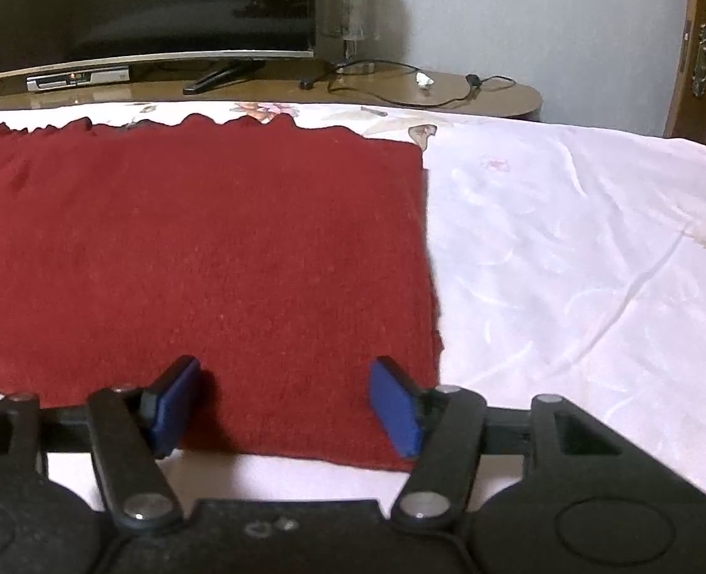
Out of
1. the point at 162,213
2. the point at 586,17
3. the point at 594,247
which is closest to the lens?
the point at 162,213

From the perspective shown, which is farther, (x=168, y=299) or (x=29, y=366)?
(x=168, y=299)

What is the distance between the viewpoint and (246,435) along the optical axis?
0.433 feet

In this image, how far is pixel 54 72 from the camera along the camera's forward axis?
781 mm

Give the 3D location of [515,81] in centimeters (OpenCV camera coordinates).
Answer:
(39.7, -47.2, 98.5)

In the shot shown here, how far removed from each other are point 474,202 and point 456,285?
8.9 centimetres

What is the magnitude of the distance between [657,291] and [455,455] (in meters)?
0.213

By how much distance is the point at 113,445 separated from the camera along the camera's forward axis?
69 mm

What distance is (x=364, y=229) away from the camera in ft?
0.652

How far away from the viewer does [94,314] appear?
150mm

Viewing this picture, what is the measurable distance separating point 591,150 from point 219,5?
2.266 ft

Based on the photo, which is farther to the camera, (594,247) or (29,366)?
(594,247)

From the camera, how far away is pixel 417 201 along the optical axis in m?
0.238

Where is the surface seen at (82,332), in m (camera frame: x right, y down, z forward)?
(-0.093, 0.017, 0.143)

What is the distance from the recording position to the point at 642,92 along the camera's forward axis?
999mm

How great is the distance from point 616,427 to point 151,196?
8.79 inches

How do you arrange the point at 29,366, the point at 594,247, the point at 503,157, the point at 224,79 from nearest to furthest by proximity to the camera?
the point at 29,366 → the point at 594,247 → the point at 503,157 → the point at 224,79

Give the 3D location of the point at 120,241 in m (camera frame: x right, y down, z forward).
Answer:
(-0.097, -0.018, 0.179)

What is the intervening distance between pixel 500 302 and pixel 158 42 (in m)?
0.856

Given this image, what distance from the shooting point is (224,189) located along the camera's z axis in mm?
214

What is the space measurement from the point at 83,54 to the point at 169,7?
22.2cm

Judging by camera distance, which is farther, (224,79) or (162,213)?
(224,79)

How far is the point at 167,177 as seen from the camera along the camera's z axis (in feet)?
0.721
